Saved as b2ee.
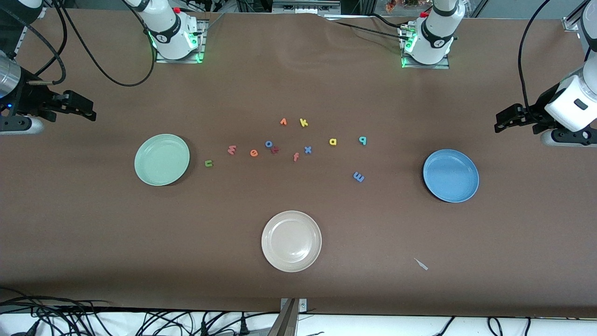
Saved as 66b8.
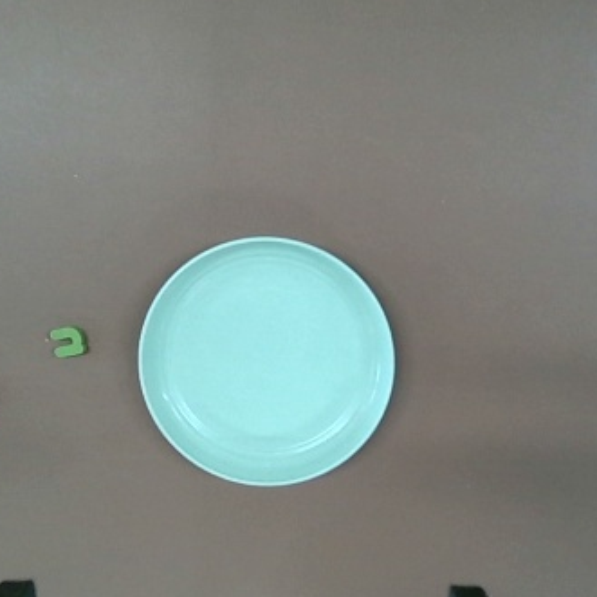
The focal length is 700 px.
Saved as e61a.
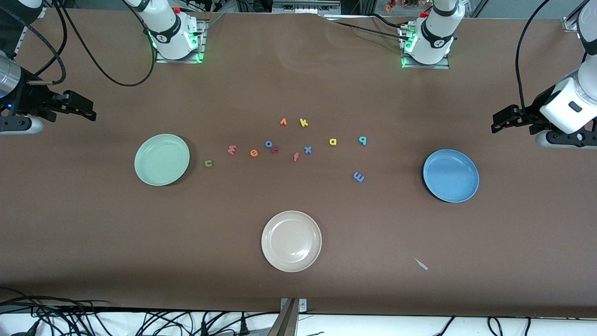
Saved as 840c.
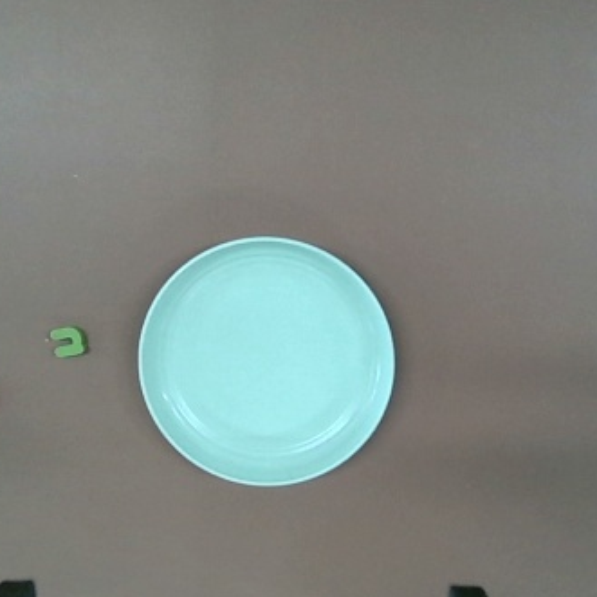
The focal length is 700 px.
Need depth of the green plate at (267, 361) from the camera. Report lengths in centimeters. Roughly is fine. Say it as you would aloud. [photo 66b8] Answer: Fifty-six centimetres
